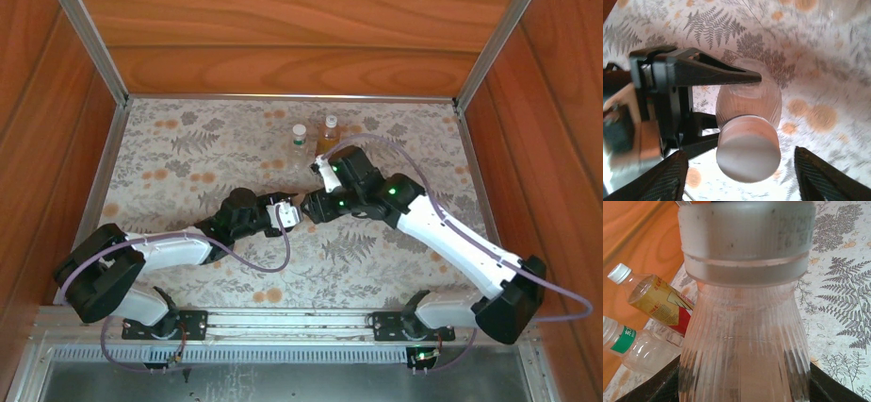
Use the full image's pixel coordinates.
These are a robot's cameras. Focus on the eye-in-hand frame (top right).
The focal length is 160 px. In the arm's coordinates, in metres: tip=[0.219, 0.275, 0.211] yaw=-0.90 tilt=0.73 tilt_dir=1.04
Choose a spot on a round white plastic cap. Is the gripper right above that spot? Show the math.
Round white plastic cap: at (749, 155)
Spot straight below the gripper: (740, 156)
Error right in the image ≈ 0.006 m
Error up in the image ≈ 0.001 m
Image right, in the arm's axes = (cos(yaw), sin(yaw)) = (cos(-0.90), sin(-0.90)) = (0.622, -0.783)
Image up, in the arm's axes = (-sin(yaw), cos(yaw)) = (0.783, 0.622)
Move = error right × image right + error up × image up = 0.006 × (0.622, -0.783) + 0.001 × (0.783, 0.622) = (0.005, -0.004) m
Target = tip + move = (0.219, 0.275) + (0.005, -0.004) = (0.224, 0.271) m
Distance to move = √(0.005² + (-0.004)²) = 0.006 m
Lined up (within 0.02 m)? 0.006 < 0.02, so yes
